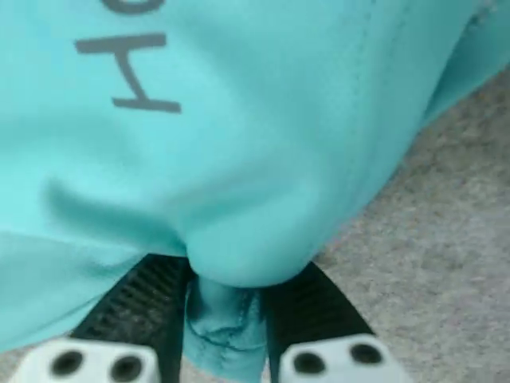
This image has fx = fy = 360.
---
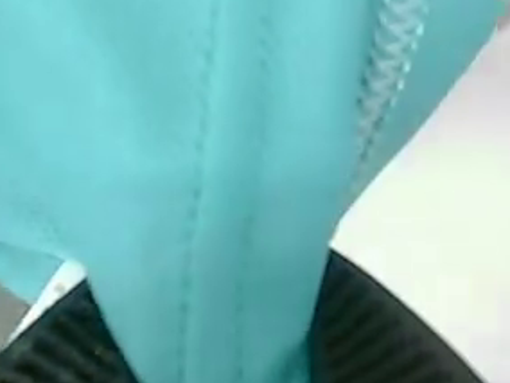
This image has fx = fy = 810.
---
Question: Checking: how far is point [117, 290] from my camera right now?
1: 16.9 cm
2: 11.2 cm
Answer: 2: 11.2 cm

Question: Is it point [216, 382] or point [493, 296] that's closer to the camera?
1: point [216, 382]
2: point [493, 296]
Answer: 1: point [216, 382]

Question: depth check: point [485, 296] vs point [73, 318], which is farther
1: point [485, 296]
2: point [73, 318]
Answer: 1: point [485, 296]

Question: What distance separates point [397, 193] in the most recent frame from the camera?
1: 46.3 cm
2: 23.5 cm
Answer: 2: 23.5 cm

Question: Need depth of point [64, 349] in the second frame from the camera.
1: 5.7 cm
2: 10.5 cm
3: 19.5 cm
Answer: 2: 10.5 cm

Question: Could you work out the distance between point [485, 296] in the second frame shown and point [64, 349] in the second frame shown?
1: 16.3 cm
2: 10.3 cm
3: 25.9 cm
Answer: 1: 16.3 cm

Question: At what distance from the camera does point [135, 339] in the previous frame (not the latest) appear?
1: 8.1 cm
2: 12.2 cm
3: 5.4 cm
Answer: 1: 8.1 cm

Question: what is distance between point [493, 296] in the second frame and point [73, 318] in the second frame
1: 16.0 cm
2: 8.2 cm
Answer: 1: 16.0 cm

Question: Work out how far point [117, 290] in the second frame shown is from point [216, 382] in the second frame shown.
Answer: 1.8 cm

